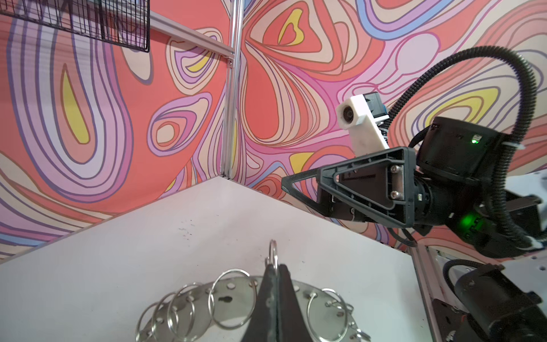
How far away does the spot at pixel (x=366, y=247) sit from the point where this was shot? No need to be exact. 21 inches
is the spot at pixel (x=184, y=32) nearer to camera compared to the spot at pixel (x=198, y=126) yes
Please give distance of the spot at pixel (x=366, y=247) from the spot at pixel (x=198, y=126). No need to be exact. 26 inches
Is the spot at pixel (x=334, y=104) farther from the camera than the spot at pixel (x=416, y=114), or is it the other way around? the spot at pixel (x=334, y=104)
From the camera, how far is the spot at pixel (x=334, y=13)? No need to be exact. 22 inches
The spot at pixel (x=328, y=159) and the spot at pixel (x=416, y=114): distance? No need to be exact. 10 inches
